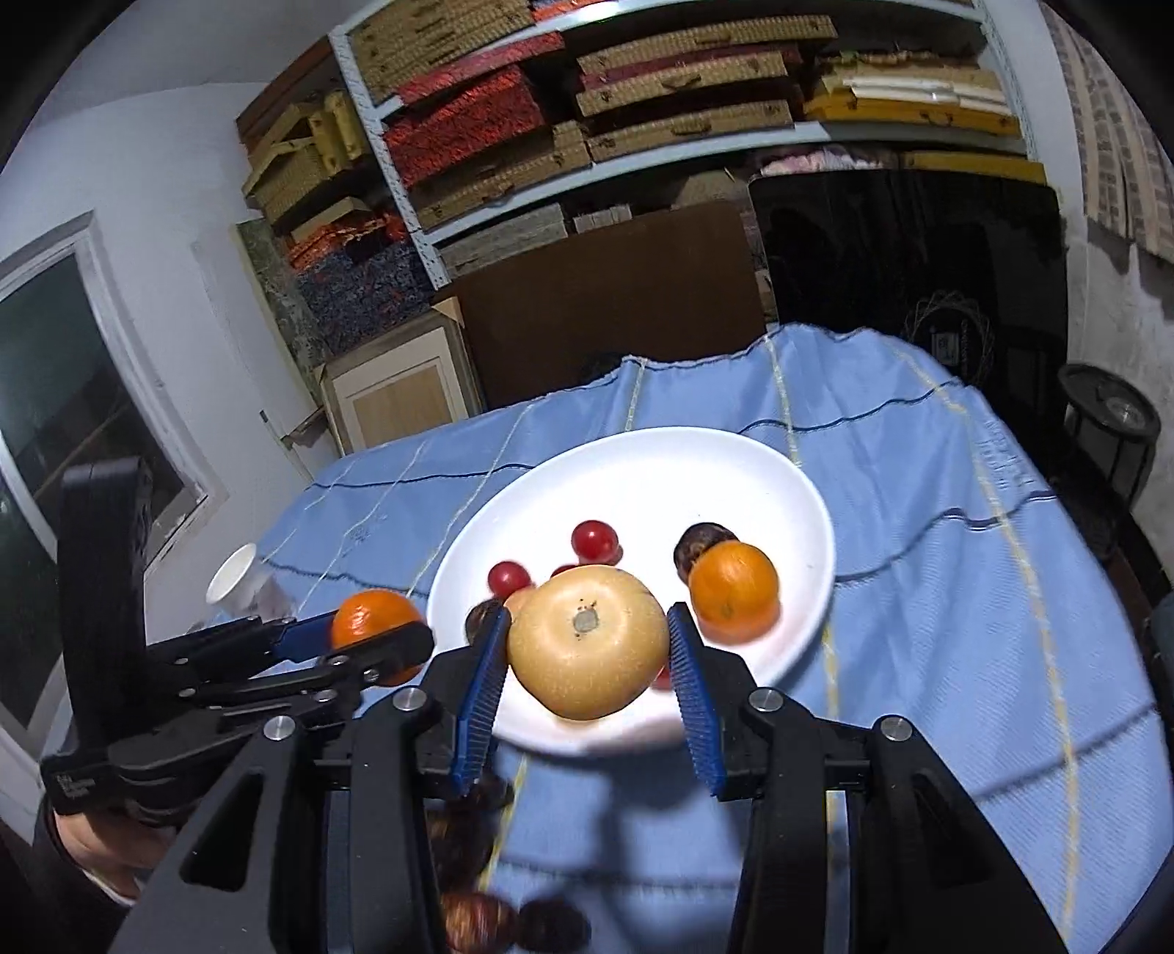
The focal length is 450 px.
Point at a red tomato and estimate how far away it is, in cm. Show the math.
Location: (593, 541)
Edges: (571, 541), (618, 541)
Size in the image = 618 - 571 = 47 px
True size ≈ 3.1 cm
Distance = focal length * true size / size in the image = 450 * 3.1 / 47 = 29.7 cm
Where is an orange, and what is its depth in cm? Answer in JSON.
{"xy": [731, 577], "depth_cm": 20.7}
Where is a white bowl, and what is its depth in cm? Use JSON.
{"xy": [654, 481], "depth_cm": 34.7}
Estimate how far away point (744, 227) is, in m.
0.95
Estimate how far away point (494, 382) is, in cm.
131.5
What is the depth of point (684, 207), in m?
0.95
